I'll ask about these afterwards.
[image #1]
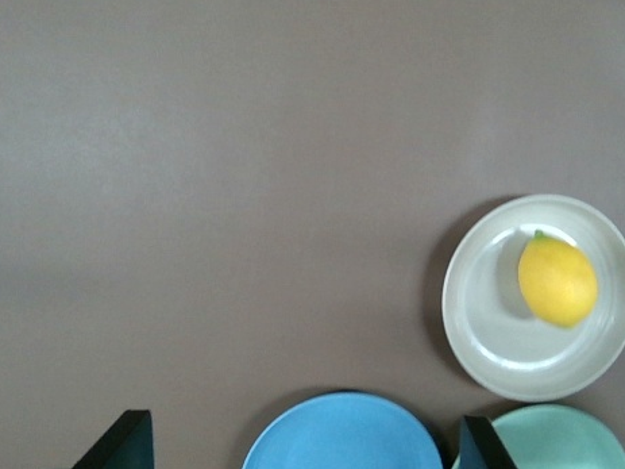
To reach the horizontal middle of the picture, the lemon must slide left.
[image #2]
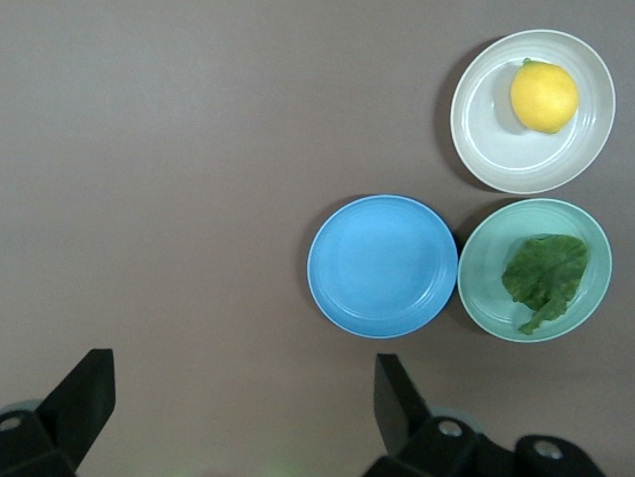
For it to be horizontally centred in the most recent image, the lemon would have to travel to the left.
